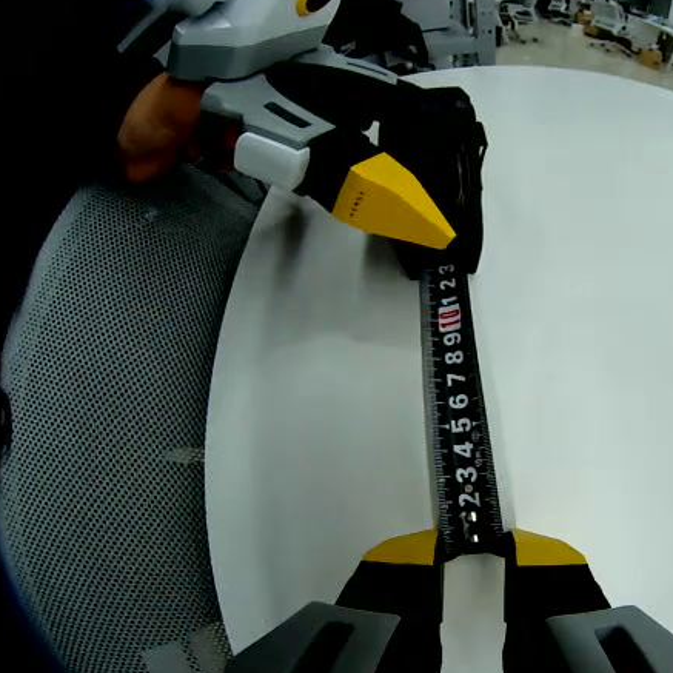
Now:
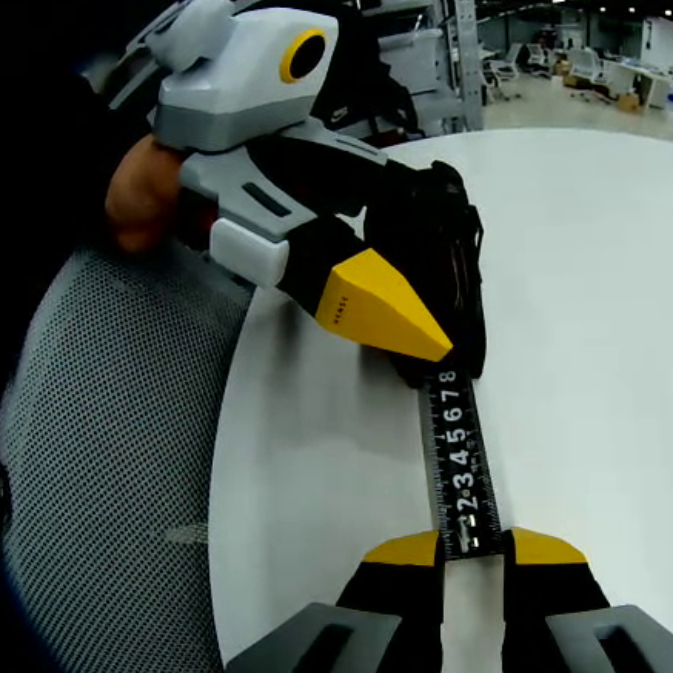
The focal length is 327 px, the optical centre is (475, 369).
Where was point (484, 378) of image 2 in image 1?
[478, 276]
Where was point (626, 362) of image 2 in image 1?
[619, 277]
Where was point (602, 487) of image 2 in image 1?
[591, 387]
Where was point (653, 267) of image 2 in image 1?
[653, 199]
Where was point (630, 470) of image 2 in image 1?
[618, 375]
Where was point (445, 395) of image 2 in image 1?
[444, 284]
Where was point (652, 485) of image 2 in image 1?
[639, 393]
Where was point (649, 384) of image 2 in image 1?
[640, 299]
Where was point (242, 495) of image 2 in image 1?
[241, 393]
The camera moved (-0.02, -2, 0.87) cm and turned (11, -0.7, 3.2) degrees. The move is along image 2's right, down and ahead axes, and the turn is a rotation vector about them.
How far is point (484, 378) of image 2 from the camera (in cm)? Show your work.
Same point in image 1: (478, 276)
Lens distortion: small
Corrected for the turn = (478, 276) rotated by (-11, 0.7, -3.2) degrees = (479, 341)
Shift in y = 341 - 378 = -37 px
Pixels from centre = 341 - 369 = -28 px
Depth = (focal length * move down - pixels from centre * move ahead) / shift = (327 * (-2) - (-28) * 0.87) / (-37) = (-654 - (-24.36)) / (-37) = -629.64 / (-37) = 17.0 cm
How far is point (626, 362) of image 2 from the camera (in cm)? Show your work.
Same point in image 1: (619, 277)
Lens distortion: too large to triangulate
Depth by eye ≈ 16.3 cm
